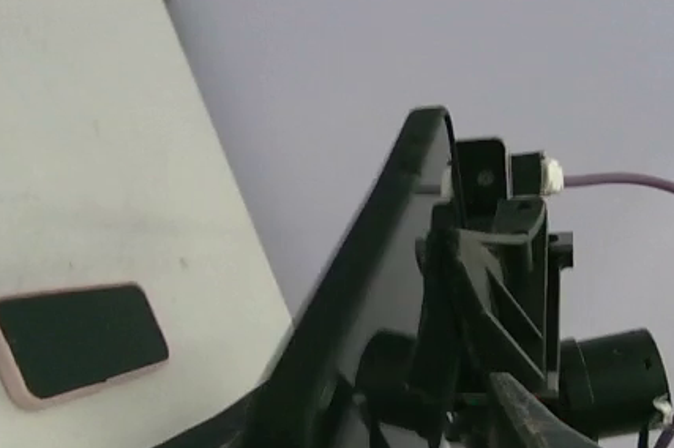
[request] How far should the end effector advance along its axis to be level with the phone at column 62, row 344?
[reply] About 6.2 in along the axis.
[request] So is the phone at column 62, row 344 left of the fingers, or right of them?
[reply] Looks like left.
